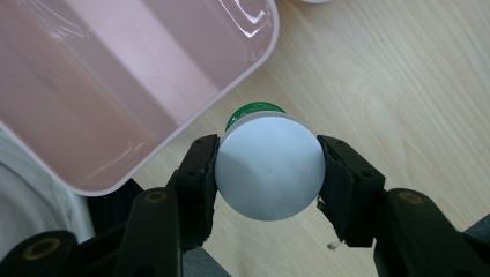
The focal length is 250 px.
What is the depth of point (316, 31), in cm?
25.4
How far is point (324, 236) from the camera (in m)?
0.30
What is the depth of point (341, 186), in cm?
7.8
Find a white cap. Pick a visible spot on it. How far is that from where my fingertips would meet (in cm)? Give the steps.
Where the fingertips would meet: pixel (264, 152), depth ~ 11.2 cm
White cap: pixel (269, 158), depth ~ 8.8 cm
Forward = object depth - fingertip depth = 8.8 - 11.2 = -2.4 cm
Right of the fingertips ~ 0.0 cm
Down from the fingertips ~ 0.1 cm
Distance = sqrt(forward**2 + right**2 + down**2) = sqrt((-2.4)**2 + 0.0**2 + 0.1**2) = 2.4 cm
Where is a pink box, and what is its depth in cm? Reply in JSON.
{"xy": [118, 67], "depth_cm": 25.3}
